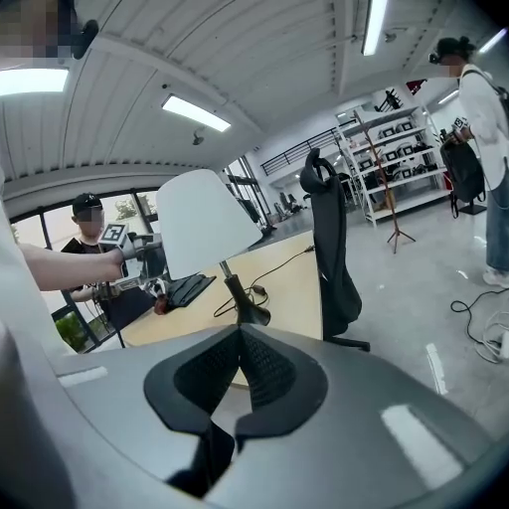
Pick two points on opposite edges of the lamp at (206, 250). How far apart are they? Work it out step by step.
Physical size ~ 15.3 cm
Opposite edges: (166, 256), (253, 244)
Size in the image = sqrt((253 - 166)**2 + (256 - 244)**2) = 88 px
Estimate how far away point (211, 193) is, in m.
0.25
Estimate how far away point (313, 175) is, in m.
0.49
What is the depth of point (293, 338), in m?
0.08
